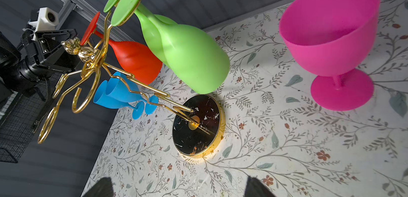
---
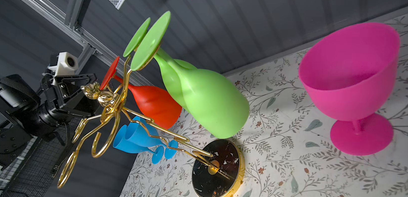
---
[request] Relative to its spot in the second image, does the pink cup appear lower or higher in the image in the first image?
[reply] higher
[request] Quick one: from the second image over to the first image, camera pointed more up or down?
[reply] down
